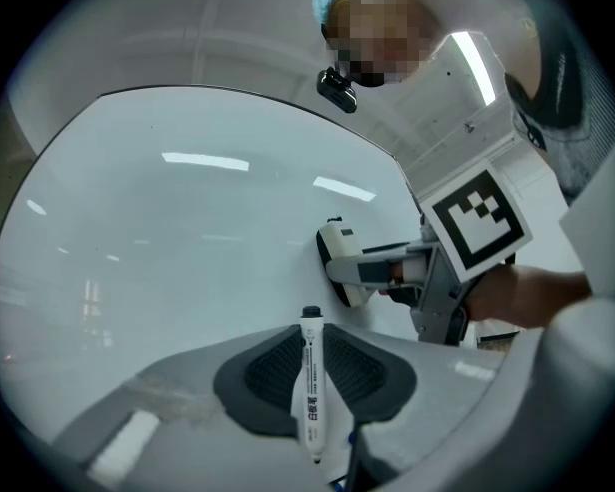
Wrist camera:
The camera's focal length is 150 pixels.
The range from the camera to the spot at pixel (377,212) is 314 millimetres.
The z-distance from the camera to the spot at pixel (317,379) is 95 millimetres.
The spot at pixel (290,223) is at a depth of 207 millimetres.
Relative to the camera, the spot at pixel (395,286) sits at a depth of 134 millimetres.
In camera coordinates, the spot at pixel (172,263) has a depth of 127 millimetres.
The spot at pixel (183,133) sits 166 millimetres from the camera.
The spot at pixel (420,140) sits 1286 millimetres from the camera.
